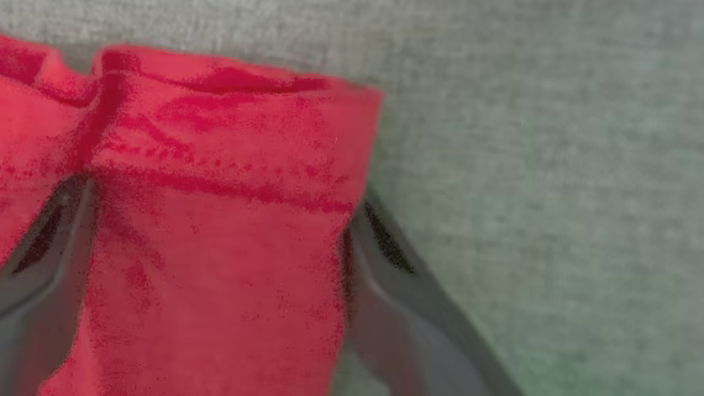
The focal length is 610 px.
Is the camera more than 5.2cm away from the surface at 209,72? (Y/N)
Y
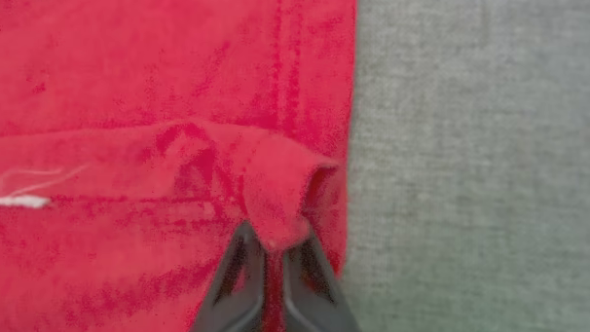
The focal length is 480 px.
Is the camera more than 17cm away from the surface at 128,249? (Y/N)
N
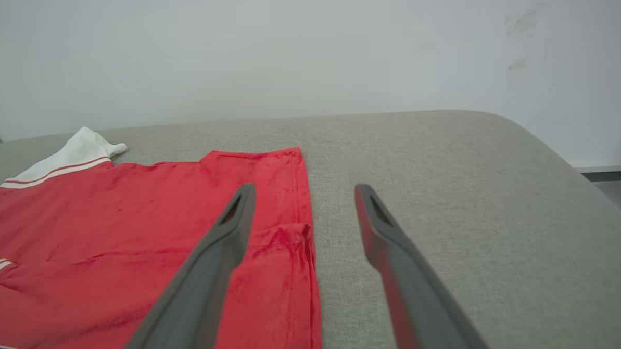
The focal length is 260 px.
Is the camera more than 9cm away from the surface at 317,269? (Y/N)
Y
